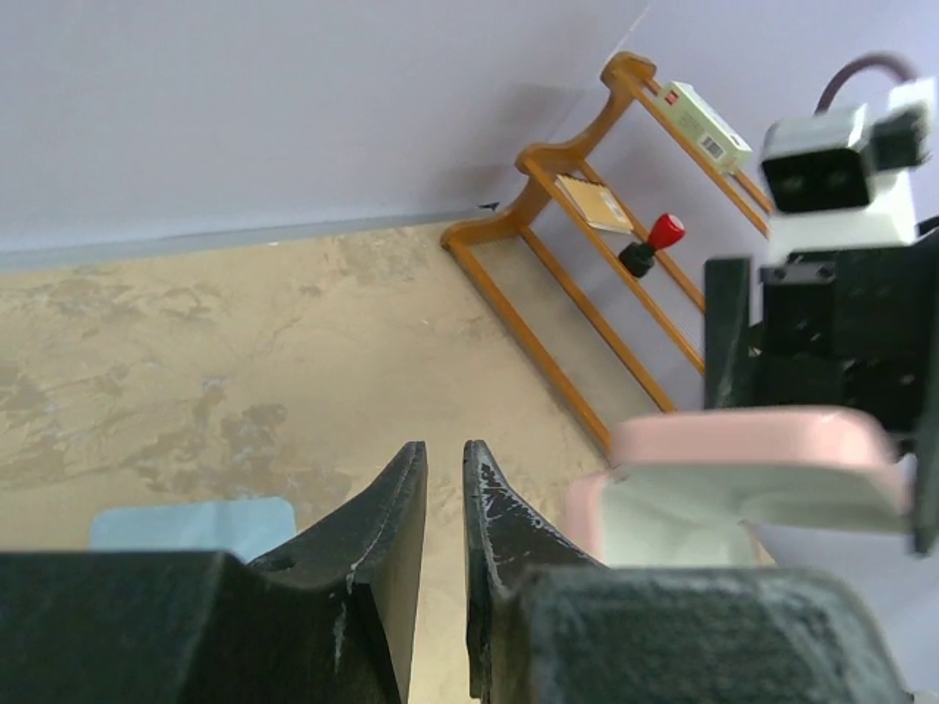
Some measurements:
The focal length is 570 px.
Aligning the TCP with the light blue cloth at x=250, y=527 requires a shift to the left.
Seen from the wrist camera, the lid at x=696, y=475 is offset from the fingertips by 7.9 cm to the right.
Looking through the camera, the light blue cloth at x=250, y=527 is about 42.4 cm away.
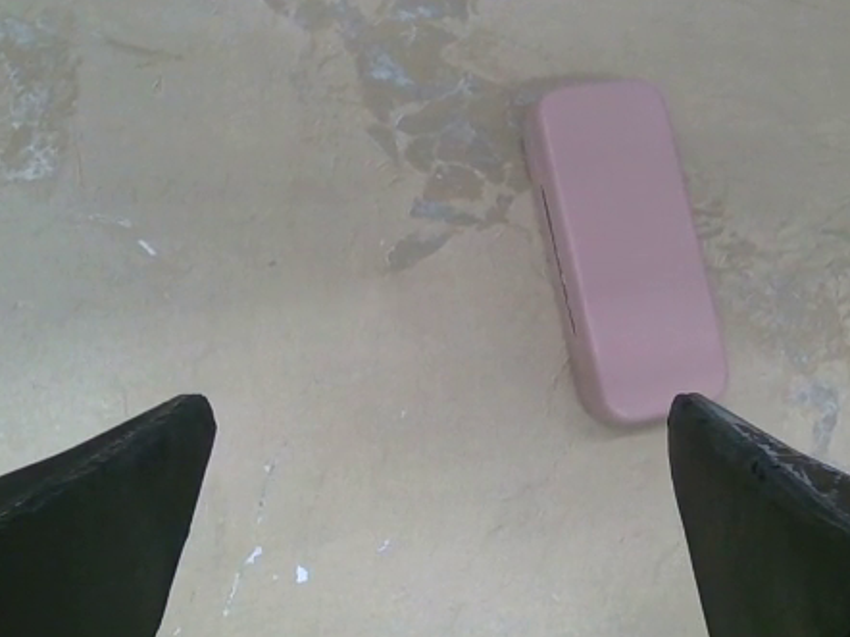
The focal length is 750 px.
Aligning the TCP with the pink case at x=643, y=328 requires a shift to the right.
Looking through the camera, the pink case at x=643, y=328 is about 35.0 cm away.
